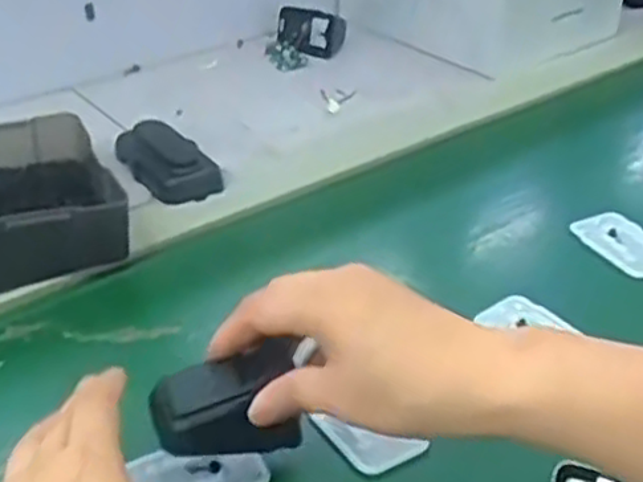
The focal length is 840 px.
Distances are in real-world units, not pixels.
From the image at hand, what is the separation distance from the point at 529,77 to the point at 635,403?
580mm

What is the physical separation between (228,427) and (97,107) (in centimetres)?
45.3

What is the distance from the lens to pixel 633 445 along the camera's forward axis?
0.29m

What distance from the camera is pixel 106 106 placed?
75.6 cm

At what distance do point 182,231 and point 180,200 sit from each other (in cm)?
2.6

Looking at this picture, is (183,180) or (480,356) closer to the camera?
(480,356)

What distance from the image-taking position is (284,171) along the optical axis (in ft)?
2.14

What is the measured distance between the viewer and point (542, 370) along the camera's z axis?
11.58 inches

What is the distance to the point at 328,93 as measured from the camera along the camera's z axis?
2.533 ft

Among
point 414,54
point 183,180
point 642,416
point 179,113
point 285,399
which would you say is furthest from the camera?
point 414,54

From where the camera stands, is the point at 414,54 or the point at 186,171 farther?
the point at 414,54

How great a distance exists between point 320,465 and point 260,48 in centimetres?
54.4

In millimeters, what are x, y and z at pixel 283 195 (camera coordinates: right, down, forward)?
(-29, -34, 630)

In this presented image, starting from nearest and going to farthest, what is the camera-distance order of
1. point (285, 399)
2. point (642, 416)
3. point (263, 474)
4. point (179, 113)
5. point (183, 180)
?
point (642, 416)
point (285, 399)
point (263, 474)
point (183, 180)
point (179, 113)

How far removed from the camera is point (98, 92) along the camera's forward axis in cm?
78.3

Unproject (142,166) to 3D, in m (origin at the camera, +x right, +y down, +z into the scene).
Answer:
(-0.137, -0.057, 0.638)

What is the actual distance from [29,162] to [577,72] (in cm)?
53.3

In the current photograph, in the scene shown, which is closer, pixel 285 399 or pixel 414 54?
pixel 285 399

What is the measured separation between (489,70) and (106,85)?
0.36m

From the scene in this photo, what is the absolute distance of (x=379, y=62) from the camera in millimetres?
831

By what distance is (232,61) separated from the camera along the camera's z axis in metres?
0.83

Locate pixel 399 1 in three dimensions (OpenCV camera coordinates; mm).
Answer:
(79, -241, 848)

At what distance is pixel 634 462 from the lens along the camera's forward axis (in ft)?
0.95
